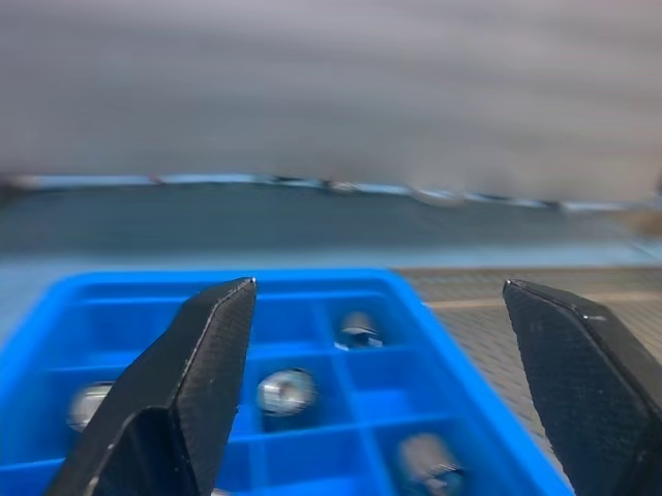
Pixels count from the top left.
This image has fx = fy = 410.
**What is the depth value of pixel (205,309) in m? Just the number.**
0.080

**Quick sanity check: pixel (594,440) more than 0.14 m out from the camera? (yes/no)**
No

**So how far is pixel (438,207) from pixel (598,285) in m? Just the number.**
0.273

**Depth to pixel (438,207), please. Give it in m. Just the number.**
0.659

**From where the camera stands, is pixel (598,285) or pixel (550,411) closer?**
pixel (550,411)

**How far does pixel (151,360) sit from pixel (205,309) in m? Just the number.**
0.015

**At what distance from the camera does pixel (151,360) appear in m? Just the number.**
0.067

